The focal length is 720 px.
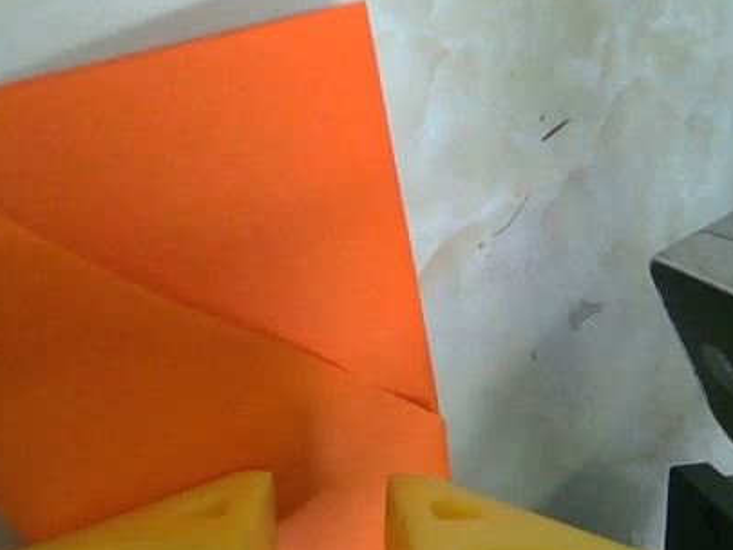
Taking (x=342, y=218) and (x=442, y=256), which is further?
(x=442, y=256)

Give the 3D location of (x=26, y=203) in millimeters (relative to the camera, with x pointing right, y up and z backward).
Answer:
(-33, 7, -67)

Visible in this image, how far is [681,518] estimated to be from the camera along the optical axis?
147mm

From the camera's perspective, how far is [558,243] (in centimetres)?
14.4

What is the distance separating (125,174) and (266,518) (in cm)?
4.3

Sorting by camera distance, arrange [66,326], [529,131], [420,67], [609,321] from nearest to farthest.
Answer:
[66,326]
[420,67]
[529,131]
[609,321]

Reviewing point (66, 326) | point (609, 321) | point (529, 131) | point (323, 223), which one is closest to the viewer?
point (66, 326)

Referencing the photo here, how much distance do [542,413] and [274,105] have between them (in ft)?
0.30

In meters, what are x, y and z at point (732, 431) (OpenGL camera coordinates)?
(0.064, -0.027, -0.128)

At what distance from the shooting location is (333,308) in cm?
9.2

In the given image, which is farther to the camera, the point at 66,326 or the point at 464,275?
the point at 464,275

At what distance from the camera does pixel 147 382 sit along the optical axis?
0.246 feet

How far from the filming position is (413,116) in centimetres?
11.0

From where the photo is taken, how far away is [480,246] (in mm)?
126

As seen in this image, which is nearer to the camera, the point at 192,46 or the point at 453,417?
the point at 192,46

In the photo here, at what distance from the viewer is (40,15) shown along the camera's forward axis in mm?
69

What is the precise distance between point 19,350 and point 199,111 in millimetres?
32

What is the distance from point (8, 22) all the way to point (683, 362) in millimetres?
184

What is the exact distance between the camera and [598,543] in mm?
73

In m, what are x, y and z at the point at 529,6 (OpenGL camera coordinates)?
(0.029, 0.049, -0.128)

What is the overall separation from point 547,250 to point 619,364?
44mm

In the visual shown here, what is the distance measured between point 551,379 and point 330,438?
0.226 feet

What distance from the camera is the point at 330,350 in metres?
0.09
